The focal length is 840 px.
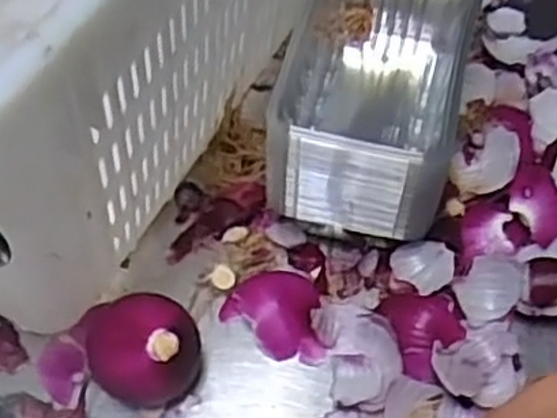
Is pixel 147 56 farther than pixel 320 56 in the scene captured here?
No

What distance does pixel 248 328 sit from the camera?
617 millimetres

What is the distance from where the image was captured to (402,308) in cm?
61.2

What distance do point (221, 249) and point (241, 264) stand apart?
21mm

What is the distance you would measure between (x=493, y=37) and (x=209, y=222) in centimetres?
30.1

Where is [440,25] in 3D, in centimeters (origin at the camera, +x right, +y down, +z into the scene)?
(12.1, -13.6, 63.3)

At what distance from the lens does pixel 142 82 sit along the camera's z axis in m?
0.51

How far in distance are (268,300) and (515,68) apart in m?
0.29

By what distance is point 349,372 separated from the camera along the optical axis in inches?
23.34

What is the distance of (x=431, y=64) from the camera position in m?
0.65

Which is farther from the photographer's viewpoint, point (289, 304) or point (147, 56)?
point (289, 304)

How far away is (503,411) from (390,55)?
305 mm

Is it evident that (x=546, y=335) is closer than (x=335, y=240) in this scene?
Yes

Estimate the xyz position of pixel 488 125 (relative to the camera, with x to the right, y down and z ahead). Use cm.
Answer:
(16.4, -6.4, 65.7)

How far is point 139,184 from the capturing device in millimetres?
593

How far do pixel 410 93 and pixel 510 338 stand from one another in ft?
0.66

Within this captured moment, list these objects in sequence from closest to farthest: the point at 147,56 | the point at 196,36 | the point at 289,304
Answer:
the point at 147,56
the point at 196,36
the point at 289,304

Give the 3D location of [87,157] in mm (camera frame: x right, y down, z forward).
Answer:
(-111, -30, 495)

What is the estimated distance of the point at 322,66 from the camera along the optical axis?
25.15 inches

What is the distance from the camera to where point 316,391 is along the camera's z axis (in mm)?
598

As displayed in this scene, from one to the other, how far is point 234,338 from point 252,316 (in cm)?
2.3

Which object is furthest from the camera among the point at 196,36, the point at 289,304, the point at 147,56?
the point at 289,304

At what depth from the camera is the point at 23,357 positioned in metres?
0.62
